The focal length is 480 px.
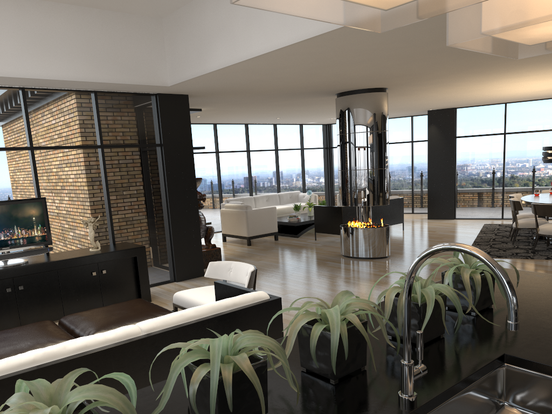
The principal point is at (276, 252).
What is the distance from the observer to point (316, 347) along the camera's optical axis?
1.36 metres

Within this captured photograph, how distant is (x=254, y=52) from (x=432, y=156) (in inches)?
329

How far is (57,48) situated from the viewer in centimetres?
529

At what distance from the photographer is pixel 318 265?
305 inches

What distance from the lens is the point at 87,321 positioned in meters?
3.98

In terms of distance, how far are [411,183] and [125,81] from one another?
381 inches

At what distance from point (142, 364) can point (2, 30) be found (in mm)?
4228

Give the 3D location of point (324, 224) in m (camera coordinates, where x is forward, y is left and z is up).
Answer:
(9.86, -1.01, 0.58)

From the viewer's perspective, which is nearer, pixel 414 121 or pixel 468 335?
pixel 468 335

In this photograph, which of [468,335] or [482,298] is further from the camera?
[482,298]

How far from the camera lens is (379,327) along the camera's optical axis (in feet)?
5.03

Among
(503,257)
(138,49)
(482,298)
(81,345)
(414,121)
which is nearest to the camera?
(482,298)

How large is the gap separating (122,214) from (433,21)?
459cm

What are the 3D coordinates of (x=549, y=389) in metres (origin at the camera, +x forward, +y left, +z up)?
(1.37, -0.79, -0.39)

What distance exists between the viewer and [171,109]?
269 inches

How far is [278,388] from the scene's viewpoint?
1318mm

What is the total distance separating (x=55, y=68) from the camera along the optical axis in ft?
17.4

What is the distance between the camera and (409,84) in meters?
7.33

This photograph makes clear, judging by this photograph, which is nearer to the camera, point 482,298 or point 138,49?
point 482,298

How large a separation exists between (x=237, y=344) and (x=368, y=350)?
1.78 ft

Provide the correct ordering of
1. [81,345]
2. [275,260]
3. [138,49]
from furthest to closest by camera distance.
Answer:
[275,260]
[138,49]
[81,345]

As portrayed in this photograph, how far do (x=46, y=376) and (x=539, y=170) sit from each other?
11562 millimetres

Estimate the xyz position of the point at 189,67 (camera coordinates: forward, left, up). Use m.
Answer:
(5.73, 1.04, 2.23)
